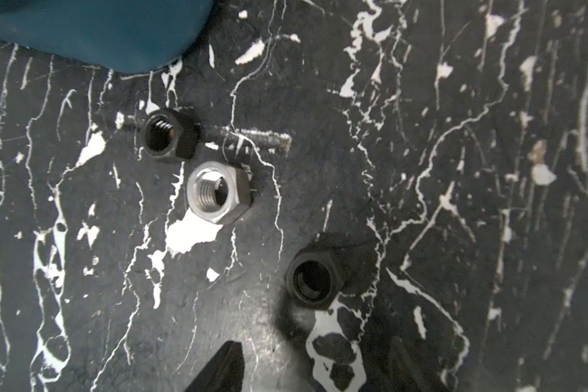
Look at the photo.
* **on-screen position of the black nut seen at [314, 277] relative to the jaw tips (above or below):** above
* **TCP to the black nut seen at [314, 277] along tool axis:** 2 cm
